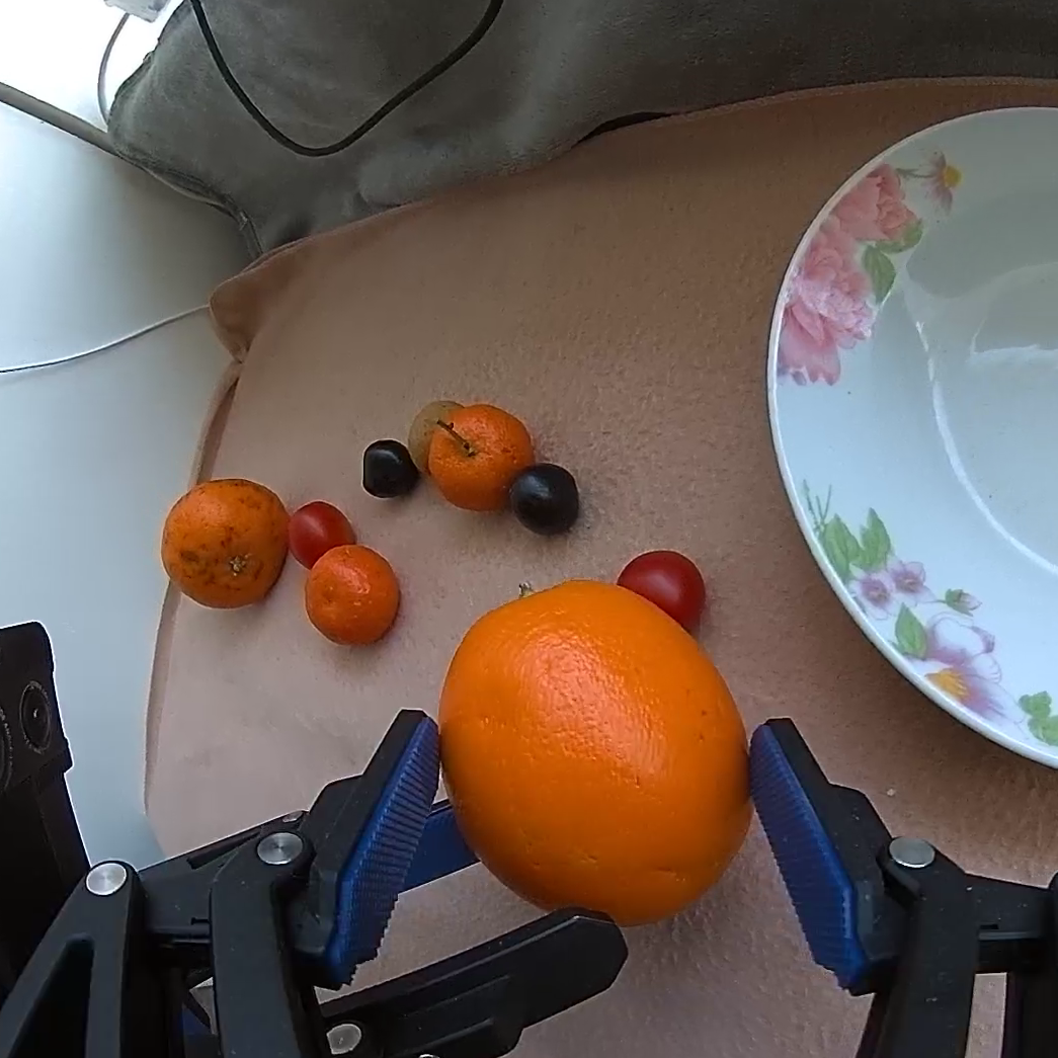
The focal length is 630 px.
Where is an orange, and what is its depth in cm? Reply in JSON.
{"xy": [586, 722], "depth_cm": 10.5}
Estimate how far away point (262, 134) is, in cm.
25.8
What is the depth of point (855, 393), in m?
0.14
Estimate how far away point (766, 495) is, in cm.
17.2
